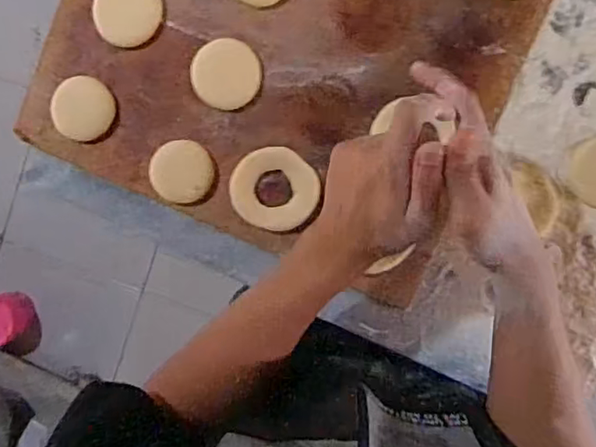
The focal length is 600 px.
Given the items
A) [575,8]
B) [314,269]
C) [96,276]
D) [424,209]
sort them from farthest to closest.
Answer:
[96,276], [575,8], [314,269], [424,209]

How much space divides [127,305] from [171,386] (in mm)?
1238

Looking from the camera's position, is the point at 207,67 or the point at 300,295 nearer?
the point at 300,295

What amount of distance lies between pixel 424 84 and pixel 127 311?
136.5cm

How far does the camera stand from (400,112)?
399 millimetres

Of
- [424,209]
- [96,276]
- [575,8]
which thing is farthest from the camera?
[96,276]

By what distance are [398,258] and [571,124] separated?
0.665 feet

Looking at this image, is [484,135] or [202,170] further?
[202,170]

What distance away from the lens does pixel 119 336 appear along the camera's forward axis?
162.1 cm

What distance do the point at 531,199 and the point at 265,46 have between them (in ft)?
0.946

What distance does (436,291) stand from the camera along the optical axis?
579mm

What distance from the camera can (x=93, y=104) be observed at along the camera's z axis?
580mm

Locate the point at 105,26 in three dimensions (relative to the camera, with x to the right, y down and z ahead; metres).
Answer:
(-0.186, -0.190, 0.573)

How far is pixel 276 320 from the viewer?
0.479 m

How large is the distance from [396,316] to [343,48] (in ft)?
0.854

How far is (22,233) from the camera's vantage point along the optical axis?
162.0 centimetres

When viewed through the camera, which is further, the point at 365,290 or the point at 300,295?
the point at 365,290

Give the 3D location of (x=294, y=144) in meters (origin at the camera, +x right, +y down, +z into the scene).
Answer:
(-0.003, -0.076, 0.578)

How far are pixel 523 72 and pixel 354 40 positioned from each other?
0.160 m

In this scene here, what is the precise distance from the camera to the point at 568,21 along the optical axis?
0.559m

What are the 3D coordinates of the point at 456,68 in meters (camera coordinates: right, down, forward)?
(0.148, -0.145, 0.565)

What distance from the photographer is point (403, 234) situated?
0.427m

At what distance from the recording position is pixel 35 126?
59.1 centimetres
